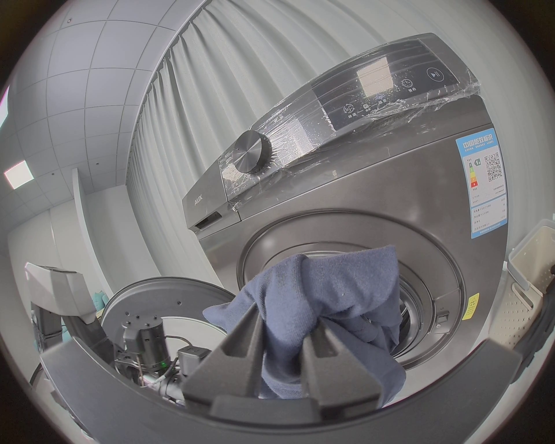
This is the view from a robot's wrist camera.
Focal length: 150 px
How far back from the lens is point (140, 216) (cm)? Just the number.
247.9
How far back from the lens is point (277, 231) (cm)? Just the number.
23.8
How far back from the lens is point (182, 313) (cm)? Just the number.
26.0
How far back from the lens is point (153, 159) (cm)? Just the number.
144.1
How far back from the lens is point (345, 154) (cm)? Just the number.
14.2
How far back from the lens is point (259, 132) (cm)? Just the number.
18.7
